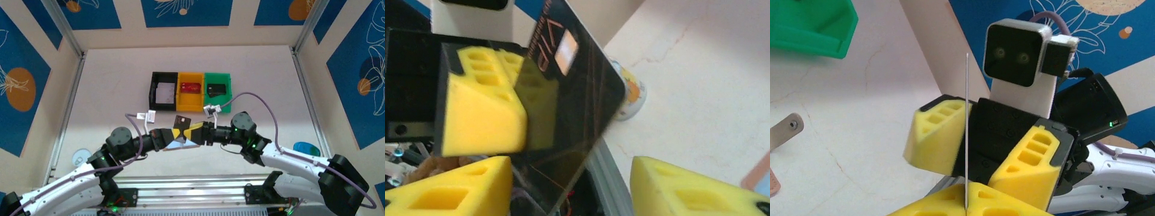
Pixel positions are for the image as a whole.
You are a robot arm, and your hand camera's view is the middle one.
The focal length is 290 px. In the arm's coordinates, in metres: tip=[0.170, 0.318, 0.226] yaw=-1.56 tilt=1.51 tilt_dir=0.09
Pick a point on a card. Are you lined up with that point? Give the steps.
Card: pixel (569, 83)
Spot straight below the gripper: (572, 171)
Gap right in the image ≈ 0.023 m
Gap up in the image ≈ 0.006 m
Image right, in the arm's axes = (cos(yaw), sin(yaw)) = (cos(-1.56), sin(-1.56)) = (0.011, -1.000)
Image up, in the arm's axes = (-sin(yaw), cos(yaw)) = (1.000, 0.011)
Move = gap right × image right + gap up × image up = 0.023 × (0.011, -1.000) + 0.006 × (1.000, 0.011) = (0.006, -0.023) m
Goal = tip + move = (0.170, 0.318) + (0.006, -0.023) = (0.176, 0.295) m
Distance to move = √(0.006² + (-0.023)²) = 0.024 m
Lined up (within 0.02 m)? 0.024 ≥ 0.02, so no
